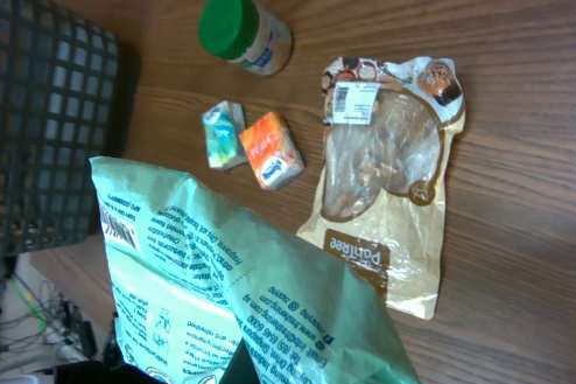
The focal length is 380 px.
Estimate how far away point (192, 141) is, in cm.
53.4
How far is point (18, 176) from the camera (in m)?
0.511
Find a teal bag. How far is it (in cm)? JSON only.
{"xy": [223, 280], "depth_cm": 8.1}
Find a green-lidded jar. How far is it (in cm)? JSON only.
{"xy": [244, 35], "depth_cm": 37.2}
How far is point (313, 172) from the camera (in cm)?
41.5
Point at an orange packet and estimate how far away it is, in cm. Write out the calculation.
Pixel: (275, 159)
Opposite edges: (257, 122), (284, 181)
Size in pixels = √((284 − 257)² + (181 − 122)²) = 65 px
Actual size ≈ 7.5 cm
Depth = focal length × actual size ÷ size in pixels = 380 × 7.5 ÷ 65 = 43.8 cm
